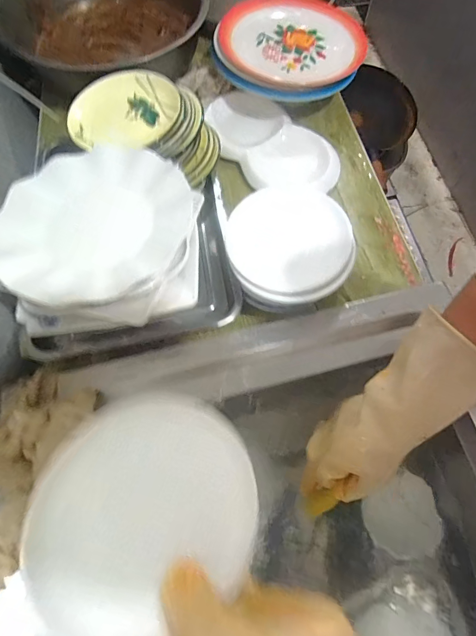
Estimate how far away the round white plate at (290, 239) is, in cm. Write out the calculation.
Opposite edges: (225, 246), (356, 246)
Actual size: about 17.1 cm
Apparent size = 356 - 225 = 131 px
Focal length: about 360 px
Distance = focal length * actual size / apparent size = 360 * 17.1 / 131 = 47.0 cm
